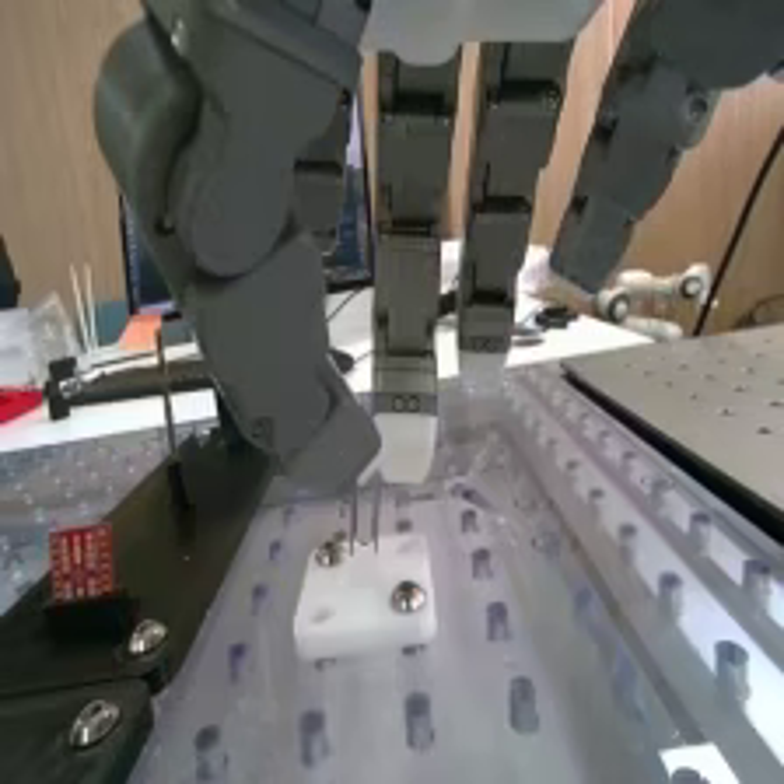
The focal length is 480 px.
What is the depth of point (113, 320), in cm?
245.9
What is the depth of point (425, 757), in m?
0.10
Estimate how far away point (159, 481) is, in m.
0.24
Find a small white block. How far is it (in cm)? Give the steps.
Pixel: (344, 607)
Edges: (297, 606), (432, 587)
Size in the image = √((432 - 297)² + (606 - 587)²) = 136 px
Physical size ≈ 3.9 cm
Depth = focal length · physical size / size in the image = 480 · 3.9 / 136 = 13.8 cm
